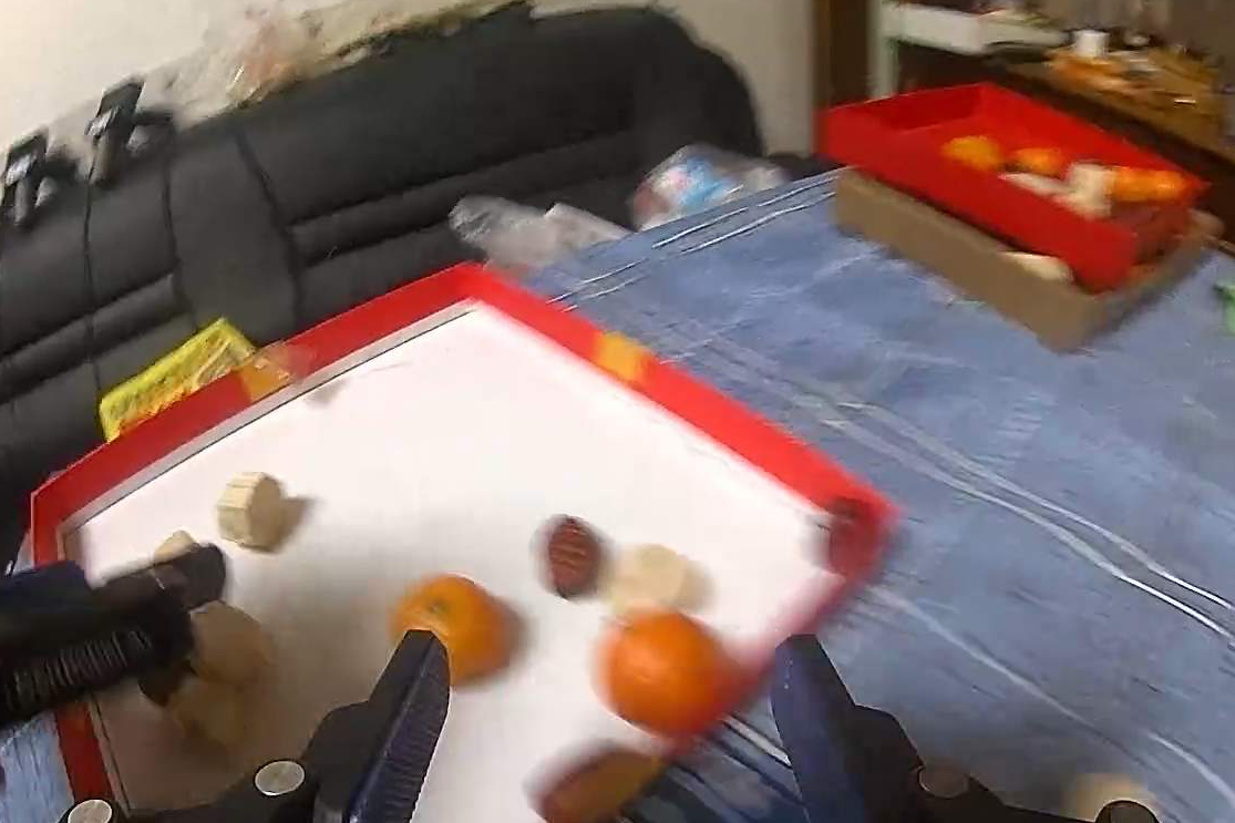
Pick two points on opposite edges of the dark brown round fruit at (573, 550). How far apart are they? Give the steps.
Actual size ≈ 2.6 cm
Endpoints: (573, 517), (573, 597)
Apparent size = 597 - 517 = 80 px
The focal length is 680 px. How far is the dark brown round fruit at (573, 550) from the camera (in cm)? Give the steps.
Distance = focal length × actual size / apparent size = 680 × 2.6 / 80 = 22.1 cm
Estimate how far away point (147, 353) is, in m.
0.906
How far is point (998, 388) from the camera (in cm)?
28.7
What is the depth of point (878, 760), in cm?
8.0
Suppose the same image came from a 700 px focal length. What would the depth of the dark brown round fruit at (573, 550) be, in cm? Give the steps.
Distance = focal length × actual size / apparent size = 700 × 2.6 / 80 = 22.8 cm
